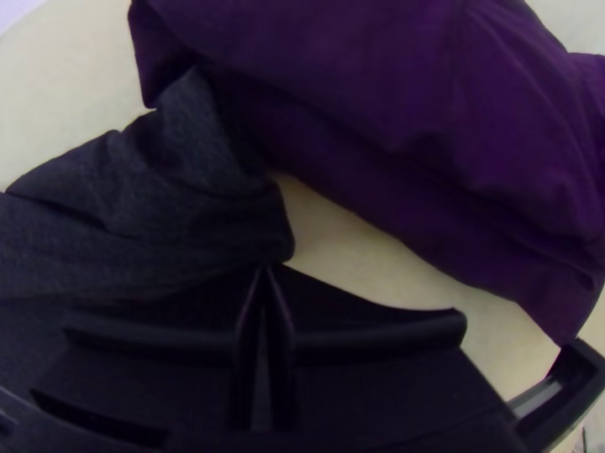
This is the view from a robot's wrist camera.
[request] Is the surface at (389, 226) located more distant from the camera compared to the surface at (384, 33)? Answer yes or no.
[reply] Yes.
[request] What's the camera's distance to the surface at (465, 69) in mm?
[reply] 95 millimetres.
[request] Distance of the surface at (466, 114) from the lens in mm?
[reply] 97 millimetres.
[request] How far is the surface at (383, 134) located from the surface at (466, 114) in mm?
[reply] 38 millimetres.
[request] Depth reading at the surface at (416, 42) in mm?
[reply] 90 millimetres.
[request] Distance, the surface at (465, 69) to the surface at (384, 33) in mm?
[reply] 40 millimetres.
